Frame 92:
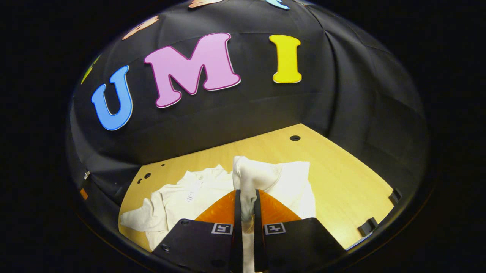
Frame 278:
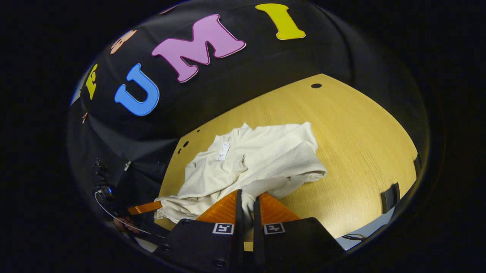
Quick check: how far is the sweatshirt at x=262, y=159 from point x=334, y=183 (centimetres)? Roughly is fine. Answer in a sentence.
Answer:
In the real scene, the sweatshirt at x=262, y=159 and point x=334, y=183 are separated by 22cm, point to point.
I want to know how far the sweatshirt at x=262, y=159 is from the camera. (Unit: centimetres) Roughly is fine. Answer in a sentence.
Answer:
From the lens, the sweatshirt at x=262, y=159 is about 35cm away.
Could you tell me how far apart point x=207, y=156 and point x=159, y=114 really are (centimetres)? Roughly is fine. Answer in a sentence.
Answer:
Measured in 3D, the distance from point x=207, y=156 to point x=159, y=114 is 42cm.
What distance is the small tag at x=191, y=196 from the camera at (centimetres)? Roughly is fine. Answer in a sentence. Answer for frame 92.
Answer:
The small tag at x=191, y=196 lies at roughly 36cm from the camera.
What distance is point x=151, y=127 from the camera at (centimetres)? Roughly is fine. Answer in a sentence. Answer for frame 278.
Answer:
The camera is separated from point x=151, y=127 by 62cm.
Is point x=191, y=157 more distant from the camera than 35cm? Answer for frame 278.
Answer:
Yes.
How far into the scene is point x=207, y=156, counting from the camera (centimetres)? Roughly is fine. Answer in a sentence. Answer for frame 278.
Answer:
The camera sees point x=207, y=156 at a depth of 51cm.
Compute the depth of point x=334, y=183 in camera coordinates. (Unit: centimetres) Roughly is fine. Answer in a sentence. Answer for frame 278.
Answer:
Relative to the camera, point x=334, y=183 sits at a depth of 20cm.
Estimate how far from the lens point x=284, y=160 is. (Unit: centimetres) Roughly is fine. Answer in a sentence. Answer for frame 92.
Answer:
In camera coordinates, point x=284, y=160 has a depth of 45cm.
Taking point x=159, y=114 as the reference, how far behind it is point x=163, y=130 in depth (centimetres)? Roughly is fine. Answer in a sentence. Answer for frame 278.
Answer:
The extra depth of point x=163, y=130 over point x=159, y=114 is 10cm.
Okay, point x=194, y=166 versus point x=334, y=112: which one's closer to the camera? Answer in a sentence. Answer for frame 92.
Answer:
Of point x=194, y=166 and point x=334, y=112, the camera is closer to point x=194, y=166.
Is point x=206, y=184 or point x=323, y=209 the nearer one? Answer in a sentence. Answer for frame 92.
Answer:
Of point x=206, y=184 and point x=323, y=209, the camera is closer to point x=323, y=209.
